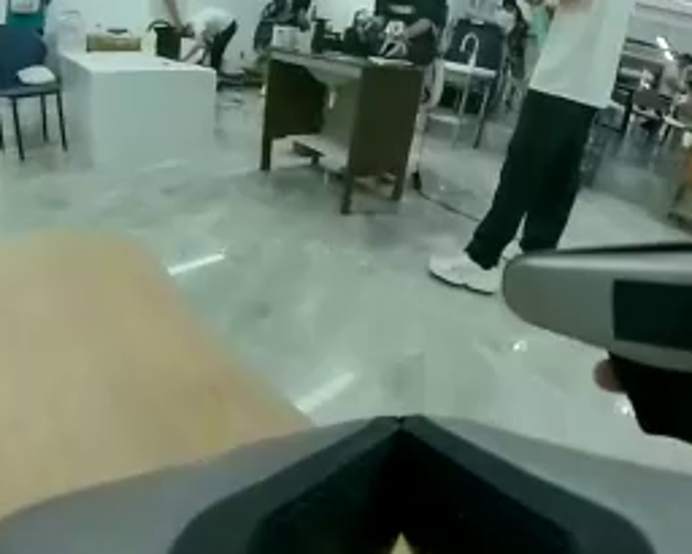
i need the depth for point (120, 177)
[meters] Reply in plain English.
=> It's roughly 2.10m from the lens.
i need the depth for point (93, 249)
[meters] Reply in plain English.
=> It's roughly 0.67m from the lens.
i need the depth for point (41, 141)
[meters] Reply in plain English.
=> It's roughly 2.46m from the lens.
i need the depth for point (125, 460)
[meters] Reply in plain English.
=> It's roughly 0.37m from the lens.
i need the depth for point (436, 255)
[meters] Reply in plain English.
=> It's roughly 1.78m from the lens.
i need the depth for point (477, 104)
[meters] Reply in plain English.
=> It's roughly 3.90m from the lens.
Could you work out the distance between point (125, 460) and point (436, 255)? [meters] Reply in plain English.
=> My estimate is 1.56m.
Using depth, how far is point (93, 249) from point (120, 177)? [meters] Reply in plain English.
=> approx 1.72m
